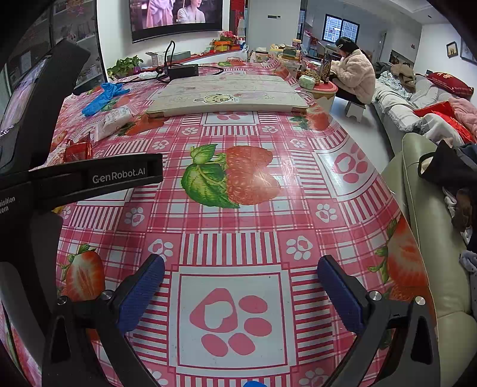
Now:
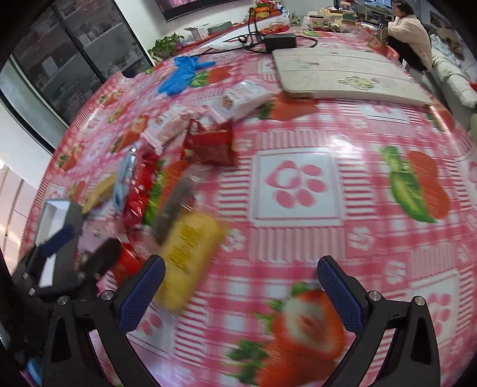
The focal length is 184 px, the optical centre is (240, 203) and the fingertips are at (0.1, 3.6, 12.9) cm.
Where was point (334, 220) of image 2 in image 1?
[120, 202]
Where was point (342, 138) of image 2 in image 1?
[161, 143]
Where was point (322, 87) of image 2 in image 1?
[175, 105]
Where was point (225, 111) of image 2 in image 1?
[100, 130]
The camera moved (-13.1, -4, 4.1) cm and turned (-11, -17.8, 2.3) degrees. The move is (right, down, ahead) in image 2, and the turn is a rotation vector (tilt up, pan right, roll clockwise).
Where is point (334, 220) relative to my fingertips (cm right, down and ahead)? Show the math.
Match in image 1: (120, 202)
Lens distortion: too large to triangulate
Depth by eye ≈ 12.3 cm
Right of the camera ≈ 6.9 cm
Down from the camera ≈ 1.2 cm
From the fingertips = (right, down, depth) − fingertips = (6.9, 1.2, 12.3) − (0.1, 3.6, 12.9) = (6.8, -2.4, -0.6) cm
Between the fingers? no
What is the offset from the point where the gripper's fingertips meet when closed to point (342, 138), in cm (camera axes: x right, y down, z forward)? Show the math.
Match in image 1: (161, 143)
Lens distortion: too large to triangulate
Depth by eye ≈ 15.0 cm
Right of the camera ≈ 9.8 cm
Down from the camera ≈ -6.2 cm
From the fingertips = (right, down, depth) − fingertips = (9.8, -6.2, 15.0) − (0.1, 3.6, 12.9) = (9.7, -9.8, 2.1) cm
Between the fingers? no
